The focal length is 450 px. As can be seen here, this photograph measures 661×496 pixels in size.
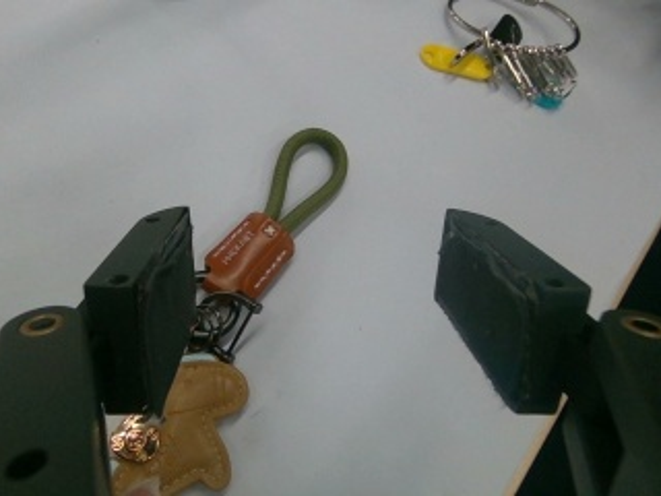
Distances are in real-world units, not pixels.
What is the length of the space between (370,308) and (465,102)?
15.5cm

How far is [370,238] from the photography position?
0.685 feet

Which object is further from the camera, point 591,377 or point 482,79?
point 482,79

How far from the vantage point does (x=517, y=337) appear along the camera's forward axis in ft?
0.273

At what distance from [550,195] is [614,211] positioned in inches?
1.60

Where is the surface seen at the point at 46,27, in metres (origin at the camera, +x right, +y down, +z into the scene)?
(-0.143, -0.111, 0.211)

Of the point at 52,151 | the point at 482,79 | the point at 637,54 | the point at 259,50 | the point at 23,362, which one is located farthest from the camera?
the point at 637,54

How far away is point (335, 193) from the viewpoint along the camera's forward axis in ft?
0.691

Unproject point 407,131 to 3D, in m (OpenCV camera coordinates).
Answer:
(0.042, -0.064, 0.249)

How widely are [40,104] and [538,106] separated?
282mm

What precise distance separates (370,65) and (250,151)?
0.339 ft

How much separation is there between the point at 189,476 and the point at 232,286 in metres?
0.065

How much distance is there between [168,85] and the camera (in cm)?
21.6

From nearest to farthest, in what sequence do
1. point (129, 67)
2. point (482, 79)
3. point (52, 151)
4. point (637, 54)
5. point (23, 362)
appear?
point (23, 362) → point (52, 151) → point (129, 67) → point (482, 79) → point (637, 54)

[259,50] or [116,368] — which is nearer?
[116,368]

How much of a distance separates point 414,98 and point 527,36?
0.427ft

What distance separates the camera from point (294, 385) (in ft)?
0.546

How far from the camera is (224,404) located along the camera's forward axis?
15.0cm

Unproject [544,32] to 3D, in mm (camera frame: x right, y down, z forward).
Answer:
(155, -158, 340)

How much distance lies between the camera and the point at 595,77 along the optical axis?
1.082ft

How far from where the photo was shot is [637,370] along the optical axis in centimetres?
6.6

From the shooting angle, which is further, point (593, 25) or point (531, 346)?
point (593, 25)

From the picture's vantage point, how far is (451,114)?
0.875 ft
